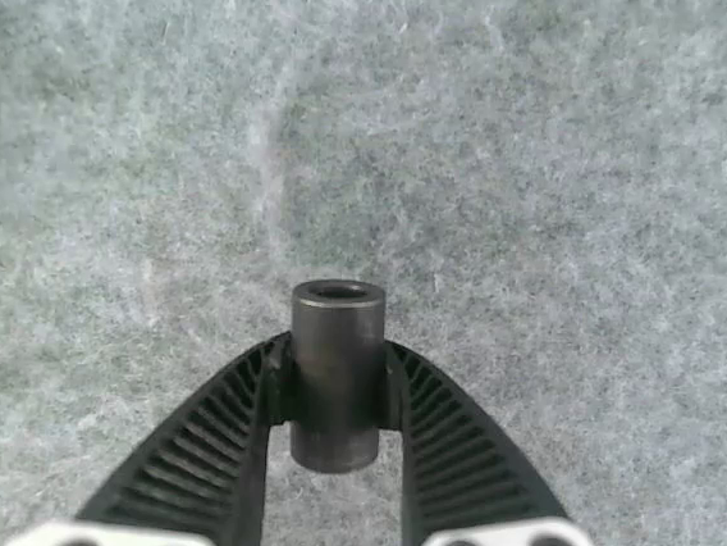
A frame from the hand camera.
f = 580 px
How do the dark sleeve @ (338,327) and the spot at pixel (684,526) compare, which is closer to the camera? the dark sleeve @ (338,327)
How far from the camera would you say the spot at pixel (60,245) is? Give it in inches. about 6.2 in
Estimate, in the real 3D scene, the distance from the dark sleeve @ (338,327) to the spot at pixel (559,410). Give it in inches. about 3.2 in
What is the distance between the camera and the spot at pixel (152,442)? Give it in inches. about 3.7 in
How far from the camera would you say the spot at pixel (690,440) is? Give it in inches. about 6.5 in
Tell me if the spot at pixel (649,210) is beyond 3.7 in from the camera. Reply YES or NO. YES
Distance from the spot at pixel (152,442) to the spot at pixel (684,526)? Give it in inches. about 6.0 in
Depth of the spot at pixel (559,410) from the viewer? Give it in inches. about 6.4 in
